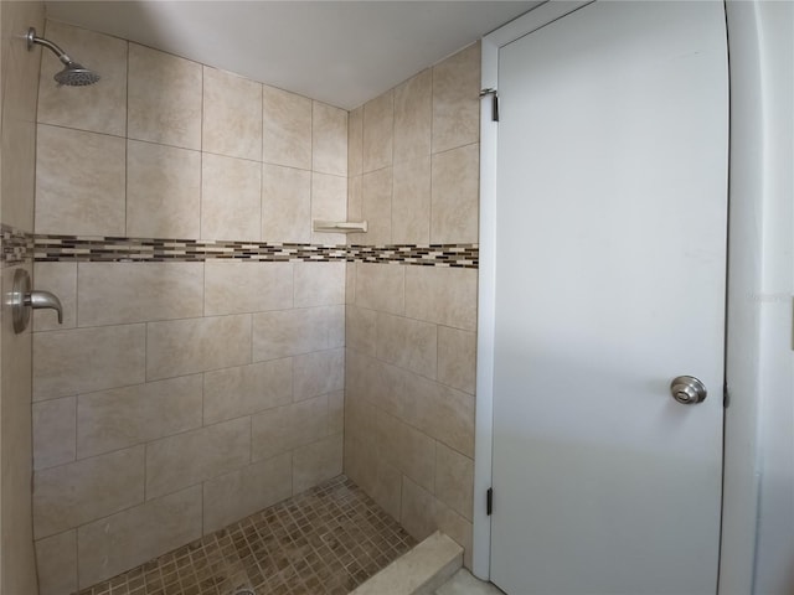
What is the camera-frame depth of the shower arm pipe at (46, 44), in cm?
93.8
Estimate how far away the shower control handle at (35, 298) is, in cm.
94.0
